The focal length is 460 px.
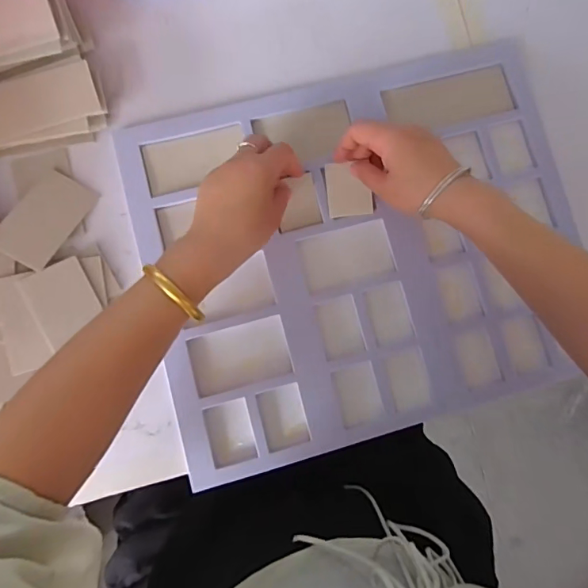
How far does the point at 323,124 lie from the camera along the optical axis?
45.2 cm

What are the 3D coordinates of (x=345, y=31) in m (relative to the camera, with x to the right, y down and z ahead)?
(0.057, -0.284, 0.460)

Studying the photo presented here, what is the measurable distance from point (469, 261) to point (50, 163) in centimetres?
42.2

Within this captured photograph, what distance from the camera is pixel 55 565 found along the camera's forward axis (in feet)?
0.973

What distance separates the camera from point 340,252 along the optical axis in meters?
0.448

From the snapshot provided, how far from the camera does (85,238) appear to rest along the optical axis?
0.461 m

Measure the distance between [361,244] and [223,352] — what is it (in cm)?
16.9

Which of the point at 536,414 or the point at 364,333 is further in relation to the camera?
the point at 536,414

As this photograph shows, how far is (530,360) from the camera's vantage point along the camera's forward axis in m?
0.437

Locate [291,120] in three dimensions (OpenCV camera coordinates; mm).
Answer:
(0, -180, 454)

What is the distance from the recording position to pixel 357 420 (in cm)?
44.5

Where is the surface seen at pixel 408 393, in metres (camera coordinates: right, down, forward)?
(0.114, 0.093, 0.445)

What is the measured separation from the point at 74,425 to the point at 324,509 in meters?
0.274

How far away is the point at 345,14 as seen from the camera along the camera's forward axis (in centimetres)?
45.6

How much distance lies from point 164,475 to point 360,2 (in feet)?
1.687

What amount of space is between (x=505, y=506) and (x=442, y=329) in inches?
36.98

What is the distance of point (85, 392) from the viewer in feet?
1.016

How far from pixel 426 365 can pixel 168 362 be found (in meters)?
0.245

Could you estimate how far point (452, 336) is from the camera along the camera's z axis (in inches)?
17.43

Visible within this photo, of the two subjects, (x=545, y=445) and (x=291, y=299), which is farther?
(x=545, y=445)
